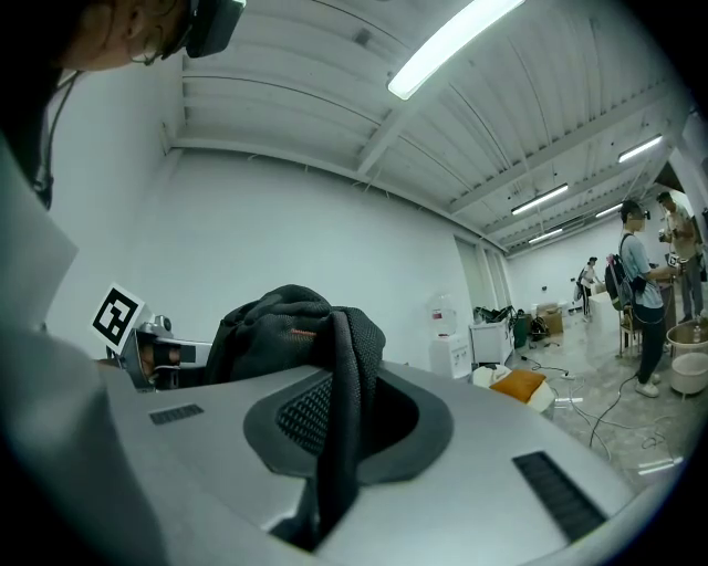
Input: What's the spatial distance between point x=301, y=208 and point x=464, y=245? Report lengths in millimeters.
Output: My estimate is 3579 mm.
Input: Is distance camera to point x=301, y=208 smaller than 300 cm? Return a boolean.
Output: True
